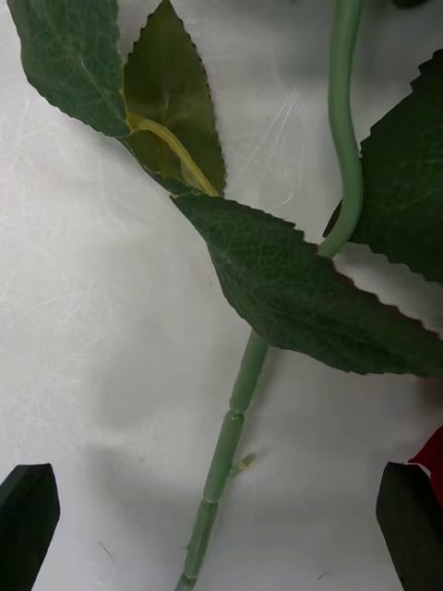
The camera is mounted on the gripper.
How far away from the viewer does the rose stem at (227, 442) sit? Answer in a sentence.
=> From the viewpoint of this photo, the rose stem at (227, 442) is 11 cm away.
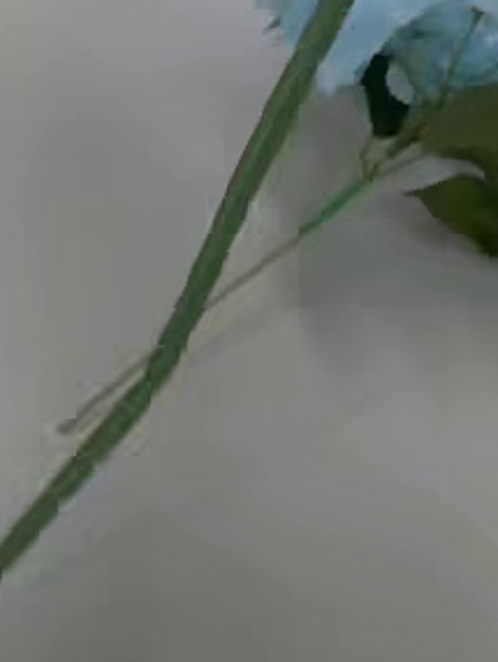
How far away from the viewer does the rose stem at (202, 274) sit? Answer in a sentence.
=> From the viewpoint of this photo, the rose stem at (202, 274) is 43 cm away.
